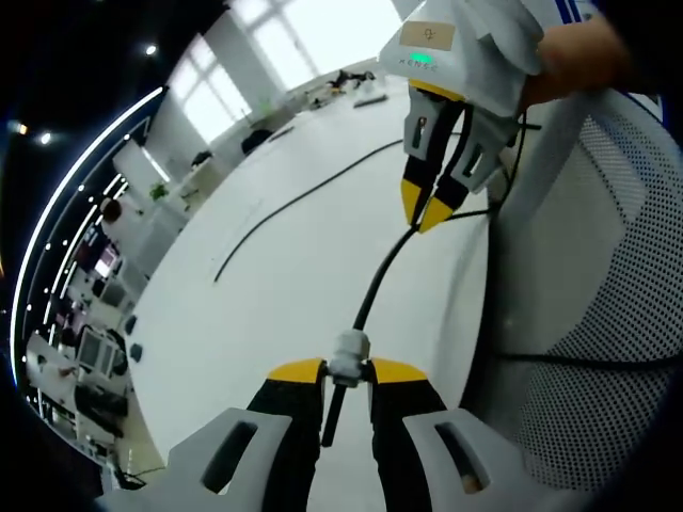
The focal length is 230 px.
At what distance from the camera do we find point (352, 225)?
0.373 m

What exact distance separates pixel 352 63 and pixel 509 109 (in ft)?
7.902

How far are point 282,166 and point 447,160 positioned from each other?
552 millimetres

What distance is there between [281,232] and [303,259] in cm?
11.8

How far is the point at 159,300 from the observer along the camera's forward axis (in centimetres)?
56.5

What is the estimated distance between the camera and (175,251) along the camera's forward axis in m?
0.752

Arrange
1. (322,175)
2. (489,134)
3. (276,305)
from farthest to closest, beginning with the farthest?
1. (322,175)
2. (276,305)
3. (489,134)

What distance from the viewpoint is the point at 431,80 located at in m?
0.068

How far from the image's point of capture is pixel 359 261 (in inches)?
12.58

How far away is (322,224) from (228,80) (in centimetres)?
315.6

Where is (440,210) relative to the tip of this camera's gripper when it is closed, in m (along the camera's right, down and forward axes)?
(0.071, -0.096, 0.048)

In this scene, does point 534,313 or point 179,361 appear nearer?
point 534,313

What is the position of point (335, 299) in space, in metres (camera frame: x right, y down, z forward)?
(-0.013, 0.055, 0.298)

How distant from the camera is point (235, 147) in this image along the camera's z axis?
1.362m

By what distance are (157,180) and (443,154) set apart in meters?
5.536

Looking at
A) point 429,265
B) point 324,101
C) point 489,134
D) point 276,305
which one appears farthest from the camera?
point 324,101

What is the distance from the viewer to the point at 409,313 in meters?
0.243

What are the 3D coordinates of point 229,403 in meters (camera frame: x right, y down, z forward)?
(-0.171, 0.217, 0.252)

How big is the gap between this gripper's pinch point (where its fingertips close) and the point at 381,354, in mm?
126

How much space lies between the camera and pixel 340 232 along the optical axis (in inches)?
14.74

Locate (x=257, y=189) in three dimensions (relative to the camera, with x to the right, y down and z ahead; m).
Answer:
(-0.288, -0.225, 0.681)

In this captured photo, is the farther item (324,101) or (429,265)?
(324,101)

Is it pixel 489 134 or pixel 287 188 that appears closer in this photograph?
pixel 489 134

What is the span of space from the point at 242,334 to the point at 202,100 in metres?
3.772

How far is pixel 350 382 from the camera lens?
10.7 centimetres

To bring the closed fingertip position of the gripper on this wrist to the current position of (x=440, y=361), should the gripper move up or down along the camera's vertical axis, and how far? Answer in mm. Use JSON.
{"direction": "down", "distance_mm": 46}

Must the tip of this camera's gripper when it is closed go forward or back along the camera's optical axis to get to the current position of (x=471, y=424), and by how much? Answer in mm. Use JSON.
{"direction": "back", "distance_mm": 70}
